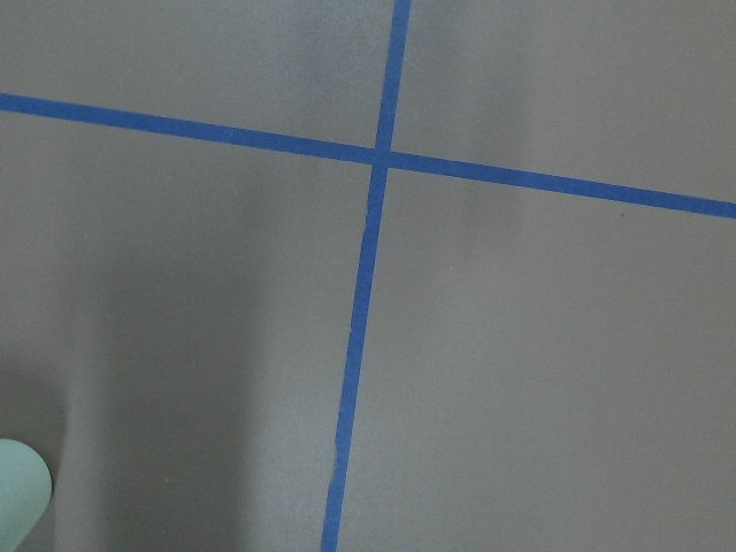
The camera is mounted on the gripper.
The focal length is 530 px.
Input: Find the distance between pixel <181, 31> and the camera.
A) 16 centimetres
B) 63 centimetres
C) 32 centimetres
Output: C
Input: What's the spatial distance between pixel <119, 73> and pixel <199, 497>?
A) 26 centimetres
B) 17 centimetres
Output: A
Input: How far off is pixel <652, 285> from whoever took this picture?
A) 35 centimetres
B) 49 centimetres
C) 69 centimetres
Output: A
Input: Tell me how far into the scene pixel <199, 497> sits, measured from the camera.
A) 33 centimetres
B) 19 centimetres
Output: A
